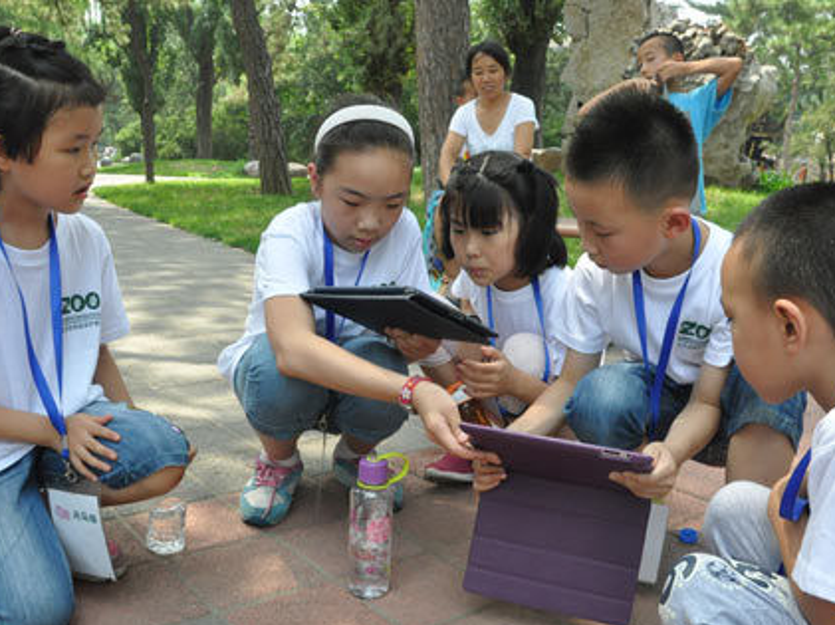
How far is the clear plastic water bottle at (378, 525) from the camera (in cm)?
221.7
